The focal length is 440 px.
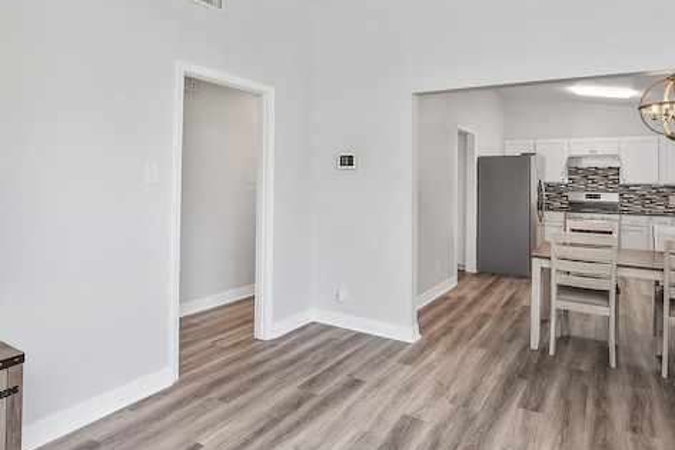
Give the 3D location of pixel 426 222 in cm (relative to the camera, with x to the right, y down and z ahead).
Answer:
(99, -4, 477)

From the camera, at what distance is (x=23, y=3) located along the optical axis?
2.11 metres

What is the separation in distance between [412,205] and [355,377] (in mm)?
1429

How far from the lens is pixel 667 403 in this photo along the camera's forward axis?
255 cm

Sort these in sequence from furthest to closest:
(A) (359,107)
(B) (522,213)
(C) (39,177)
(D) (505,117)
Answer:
(D) (505,117) → (B) (522,213) → (A) (359,107) → (C) (39,177)

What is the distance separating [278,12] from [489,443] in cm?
336

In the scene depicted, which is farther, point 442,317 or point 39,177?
point 442,317

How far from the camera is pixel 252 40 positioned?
3.32m

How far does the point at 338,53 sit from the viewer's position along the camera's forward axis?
3864mm

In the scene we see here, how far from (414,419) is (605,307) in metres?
1.70

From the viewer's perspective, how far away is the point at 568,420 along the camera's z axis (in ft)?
7.90

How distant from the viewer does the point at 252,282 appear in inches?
202

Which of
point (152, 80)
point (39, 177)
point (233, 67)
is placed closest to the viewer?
point (39, 177)

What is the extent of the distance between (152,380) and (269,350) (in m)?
0.90

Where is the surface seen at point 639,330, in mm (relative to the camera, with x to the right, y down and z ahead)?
(2709, 944, 3818)

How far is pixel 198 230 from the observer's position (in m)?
4.51

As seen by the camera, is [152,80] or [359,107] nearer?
[152,80]

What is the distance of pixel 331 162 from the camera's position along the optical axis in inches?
156

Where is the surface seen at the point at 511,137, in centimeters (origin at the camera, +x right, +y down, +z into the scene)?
(305, -153, 742)

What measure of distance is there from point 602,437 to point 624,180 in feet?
18.4

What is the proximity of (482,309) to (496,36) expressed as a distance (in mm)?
2731

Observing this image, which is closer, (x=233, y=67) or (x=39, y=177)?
(x=39, y=177)

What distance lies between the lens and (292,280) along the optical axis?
3.93 m
